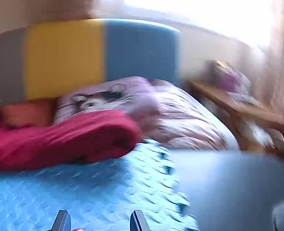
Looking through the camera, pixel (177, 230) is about 216 mm away.
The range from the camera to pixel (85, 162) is 319 mm.
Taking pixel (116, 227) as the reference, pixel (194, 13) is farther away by 1032 mm.
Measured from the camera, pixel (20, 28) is 801 mm away.
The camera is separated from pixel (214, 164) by 403 mm.
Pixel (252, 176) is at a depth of 385 mm.
